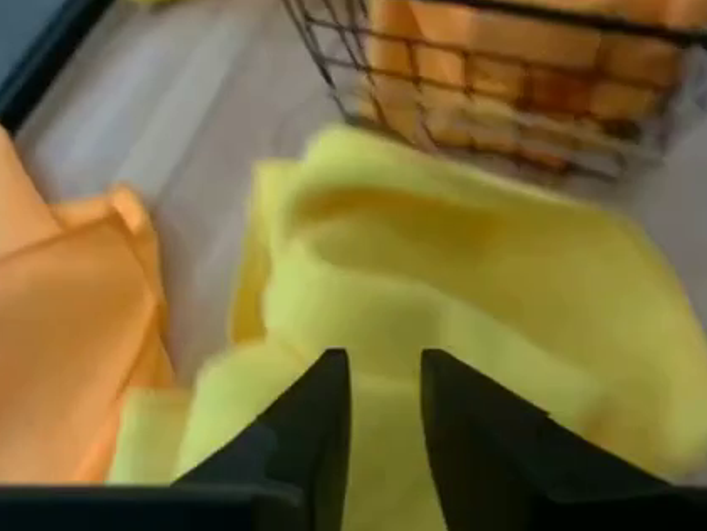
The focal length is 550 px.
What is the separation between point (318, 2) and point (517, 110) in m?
0.177

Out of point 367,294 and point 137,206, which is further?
point 137,206

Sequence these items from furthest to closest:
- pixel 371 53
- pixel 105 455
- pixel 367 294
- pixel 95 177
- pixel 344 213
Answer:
pixel 95 177, pixel 371 53, pixel 105 455, pixel 344 213, pixel 367 294

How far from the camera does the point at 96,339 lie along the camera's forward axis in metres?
0.269

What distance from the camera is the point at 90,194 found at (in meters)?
0.343

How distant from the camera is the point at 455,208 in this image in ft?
0.572

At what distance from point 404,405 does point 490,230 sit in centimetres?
6.8

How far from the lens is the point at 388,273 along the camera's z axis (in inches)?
6.52

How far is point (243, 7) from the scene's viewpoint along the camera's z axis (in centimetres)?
39.0

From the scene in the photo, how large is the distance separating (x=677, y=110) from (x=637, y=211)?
69 mm

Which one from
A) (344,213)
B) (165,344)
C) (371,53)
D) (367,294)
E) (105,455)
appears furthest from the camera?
(371,53)

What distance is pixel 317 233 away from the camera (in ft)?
0.559

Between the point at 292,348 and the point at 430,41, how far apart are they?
0.187 meters

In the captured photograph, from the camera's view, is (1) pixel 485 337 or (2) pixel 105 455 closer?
(1) pixel 485 337

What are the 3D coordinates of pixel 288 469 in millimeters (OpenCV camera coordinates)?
(-7, 23, 60)

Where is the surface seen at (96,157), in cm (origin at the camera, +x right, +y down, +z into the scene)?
(-16.9, -7.1, 35.4)

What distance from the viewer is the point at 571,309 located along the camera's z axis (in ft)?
0.567

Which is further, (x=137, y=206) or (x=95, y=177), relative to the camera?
(x=95, y=177)

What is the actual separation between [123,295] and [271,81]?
0.562ft

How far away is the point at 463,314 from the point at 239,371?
0.066 metres

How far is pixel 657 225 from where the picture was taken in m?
0.280

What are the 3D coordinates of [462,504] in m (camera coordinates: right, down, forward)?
(0.016, 0.035, 0.080)

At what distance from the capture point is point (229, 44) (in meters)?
0.376
